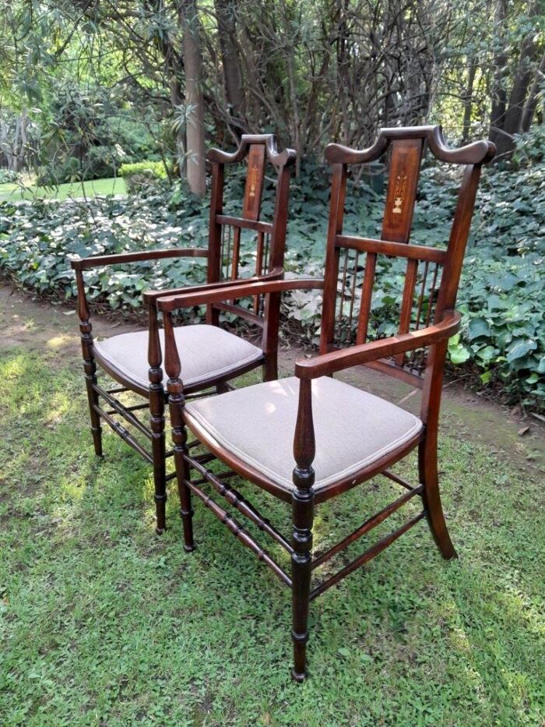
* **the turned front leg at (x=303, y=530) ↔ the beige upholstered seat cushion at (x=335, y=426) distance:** 0.24 m.
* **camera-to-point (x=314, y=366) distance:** 1.20 m.
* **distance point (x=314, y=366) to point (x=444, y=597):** 0.75 m.
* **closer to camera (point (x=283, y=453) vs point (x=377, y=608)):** Point (x=283, y=453).
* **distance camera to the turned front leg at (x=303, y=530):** 1.29 m.
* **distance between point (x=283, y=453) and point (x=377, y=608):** 0.50 m.
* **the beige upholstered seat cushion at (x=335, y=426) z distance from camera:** 1.42 m.
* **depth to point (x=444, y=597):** 1.58 m.
